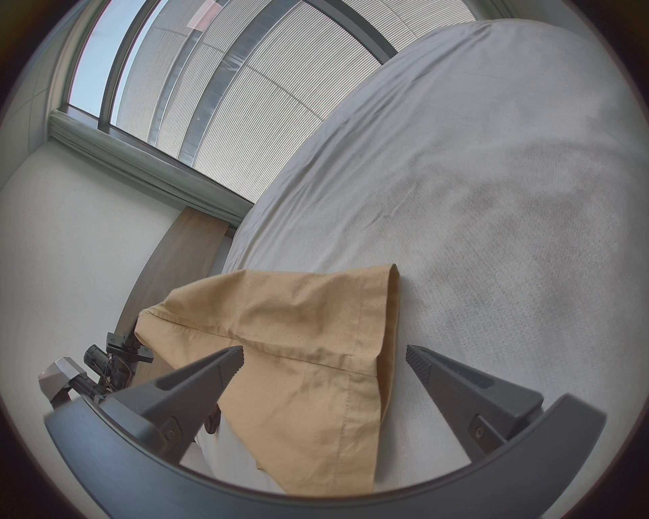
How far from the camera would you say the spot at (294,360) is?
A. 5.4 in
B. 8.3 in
A. 5.4 in
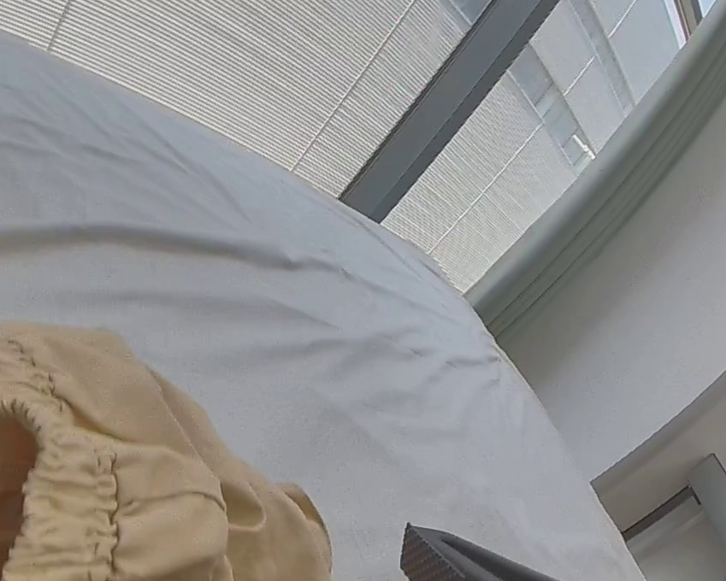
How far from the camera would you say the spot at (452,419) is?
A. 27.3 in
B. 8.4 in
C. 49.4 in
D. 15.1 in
A. 27.3 in
